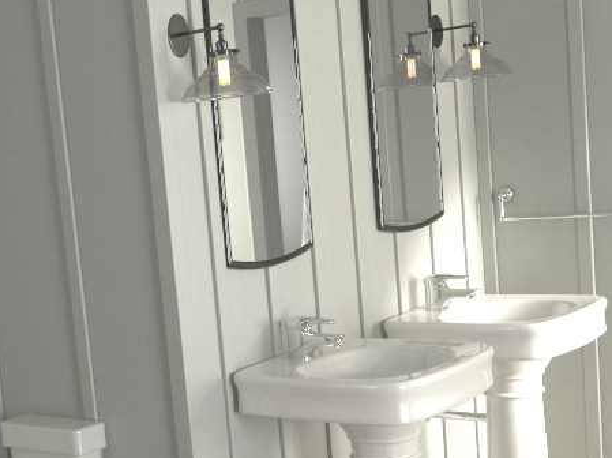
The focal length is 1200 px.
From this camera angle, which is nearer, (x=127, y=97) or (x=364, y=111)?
(x=127, y=97)

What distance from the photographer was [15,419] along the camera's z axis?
343 centimetres

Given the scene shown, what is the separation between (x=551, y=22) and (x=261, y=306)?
161 cm

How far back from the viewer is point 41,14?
3.28 metres

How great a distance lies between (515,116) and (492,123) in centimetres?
9

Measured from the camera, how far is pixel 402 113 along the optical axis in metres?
4.11

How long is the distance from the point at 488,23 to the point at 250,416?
1.84 m

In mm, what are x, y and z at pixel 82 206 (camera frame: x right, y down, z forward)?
(-610, -66, 3293)

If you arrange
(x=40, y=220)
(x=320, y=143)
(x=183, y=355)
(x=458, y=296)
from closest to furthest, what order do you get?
(x=183, y=355) → (x=40, y=220) → (x=320, y=143) → (x=458, y=296)

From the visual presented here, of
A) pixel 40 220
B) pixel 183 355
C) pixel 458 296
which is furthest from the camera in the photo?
pixel 458 296

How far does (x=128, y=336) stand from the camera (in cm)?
326

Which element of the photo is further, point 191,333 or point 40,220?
point 40,220

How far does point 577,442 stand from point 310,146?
64.0 inches

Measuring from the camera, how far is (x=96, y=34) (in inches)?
126

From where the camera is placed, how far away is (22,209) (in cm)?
342

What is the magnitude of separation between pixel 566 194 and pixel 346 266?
3.25ft

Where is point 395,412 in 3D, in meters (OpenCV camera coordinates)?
(0.22, 0.45, 3.04)

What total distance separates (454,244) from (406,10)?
0.84 meters

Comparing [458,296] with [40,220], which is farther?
[458,296]

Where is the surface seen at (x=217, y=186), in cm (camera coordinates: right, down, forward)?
(-24, -12, 328)

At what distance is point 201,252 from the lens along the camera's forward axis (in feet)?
10.6

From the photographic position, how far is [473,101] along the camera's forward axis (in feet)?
15.0

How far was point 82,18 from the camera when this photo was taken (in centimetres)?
321
